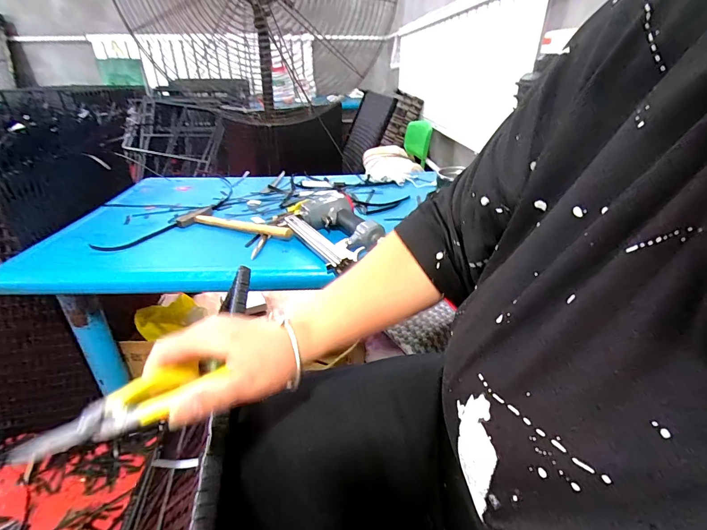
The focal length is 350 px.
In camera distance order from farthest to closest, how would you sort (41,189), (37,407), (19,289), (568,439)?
(37,407)
(41,189)
(19,289)
(568,439)

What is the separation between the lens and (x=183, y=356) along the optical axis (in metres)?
0.266

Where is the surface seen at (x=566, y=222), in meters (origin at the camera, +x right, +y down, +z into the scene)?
(0.113, -0.023, 0.186)

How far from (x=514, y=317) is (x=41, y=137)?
1.016 metres

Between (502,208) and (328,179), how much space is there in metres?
0.843

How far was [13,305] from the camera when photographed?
2.380 feet

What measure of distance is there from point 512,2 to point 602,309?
1.395 meters

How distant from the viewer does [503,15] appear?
4.167ft

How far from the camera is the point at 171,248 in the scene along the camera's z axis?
69.7 centimetres

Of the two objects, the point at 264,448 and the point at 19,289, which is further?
the point at 19,289

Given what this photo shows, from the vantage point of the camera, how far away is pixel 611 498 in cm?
13.8

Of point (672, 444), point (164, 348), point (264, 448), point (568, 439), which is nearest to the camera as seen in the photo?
point (672, 444)

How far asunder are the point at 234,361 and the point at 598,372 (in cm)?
22.7

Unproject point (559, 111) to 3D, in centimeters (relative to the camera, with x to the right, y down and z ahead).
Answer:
(12.6, -9.4, 21.3)

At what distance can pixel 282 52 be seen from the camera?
1.121m

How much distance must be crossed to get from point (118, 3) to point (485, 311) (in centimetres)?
147.6

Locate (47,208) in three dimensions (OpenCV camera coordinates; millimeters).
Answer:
(-679, -125, 773)

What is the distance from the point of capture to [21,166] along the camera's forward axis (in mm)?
712

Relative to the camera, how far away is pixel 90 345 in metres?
0.748

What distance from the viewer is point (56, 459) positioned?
0.829m

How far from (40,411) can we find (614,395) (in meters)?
1.186

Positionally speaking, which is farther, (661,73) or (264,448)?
(264,448)

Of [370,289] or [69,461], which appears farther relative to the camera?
[69,461]
